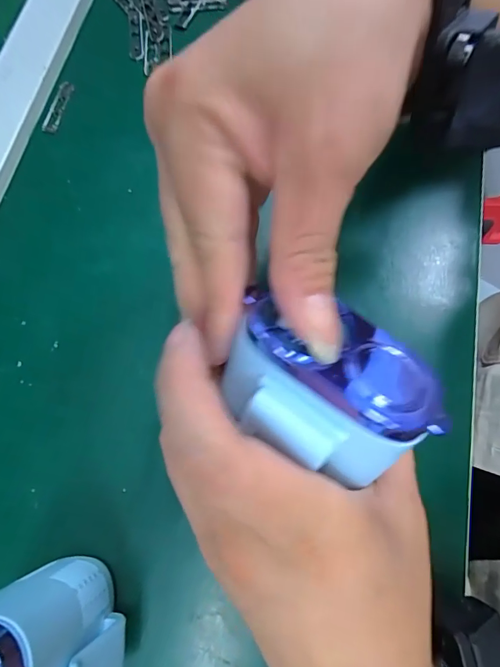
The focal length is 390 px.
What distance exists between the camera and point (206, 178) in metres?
0.113

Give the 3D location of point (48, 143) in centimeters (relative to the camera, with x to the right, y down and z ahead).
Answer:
(-13.3, -12.6, 25.8)

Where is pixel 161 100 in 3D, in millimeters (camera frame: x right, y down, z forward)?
(-25, -65, 108)

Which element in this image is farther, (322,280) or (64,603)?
(64,603)

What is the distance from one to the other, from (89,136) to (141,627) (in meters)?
0.283

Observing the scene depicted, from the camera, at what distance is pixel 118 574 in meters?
0.183

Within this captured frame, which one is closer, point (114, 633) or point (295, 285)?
point (295, 285)

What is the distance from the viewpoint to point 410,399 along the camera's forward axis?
115 mm

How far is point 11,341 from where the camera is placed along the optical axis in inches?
8.57

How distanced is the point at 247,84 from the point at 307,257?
0.049m

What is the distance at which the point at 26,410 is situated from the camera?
0.208 meters

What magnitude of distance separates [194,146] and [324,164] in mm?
37

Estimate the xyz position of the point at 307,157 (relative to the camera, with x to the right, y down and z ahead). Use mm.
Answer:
(16, -48, 106)

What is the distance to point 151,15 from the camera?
289mm

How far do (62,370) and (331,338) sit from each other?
163 millimetres

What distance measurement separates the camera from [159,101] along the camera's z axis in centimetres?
10.9

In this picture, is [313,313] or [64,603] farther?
[64,603]

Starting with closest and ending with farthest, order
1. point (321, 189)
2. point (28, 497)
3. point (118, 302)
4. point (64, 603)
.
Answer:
point (321, 189), point (64, 603), point (28, 497), point (118, 302)

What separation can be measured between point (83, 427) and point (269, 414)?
13.0cm

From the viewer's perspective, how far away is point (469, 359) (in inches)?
8.78

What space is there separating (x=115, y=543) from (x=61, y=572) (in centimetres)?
3.3

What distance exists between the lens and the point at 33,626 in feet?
0.433

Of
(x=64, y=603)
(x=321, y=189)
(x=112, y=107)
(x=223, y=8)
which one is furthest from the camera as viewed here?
(x=223, y=8)
